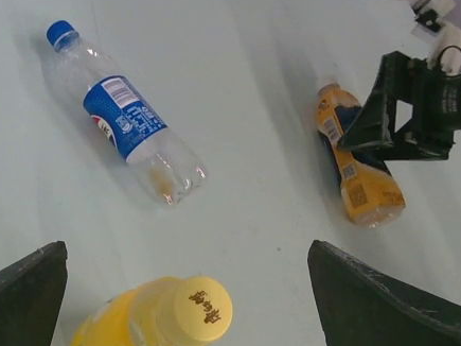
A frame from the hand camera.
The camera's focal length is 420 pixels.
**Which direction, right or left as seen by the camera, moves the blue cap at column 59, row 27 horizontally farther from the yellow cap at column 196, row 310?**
left

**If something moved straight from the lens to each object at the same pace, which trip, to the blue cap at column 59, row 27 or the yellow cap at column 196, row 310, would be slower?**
the blue cap

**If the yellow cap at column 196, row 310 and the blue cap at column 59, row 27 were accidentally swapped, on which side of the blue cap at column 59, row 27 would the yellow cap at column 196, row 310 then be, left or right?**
left

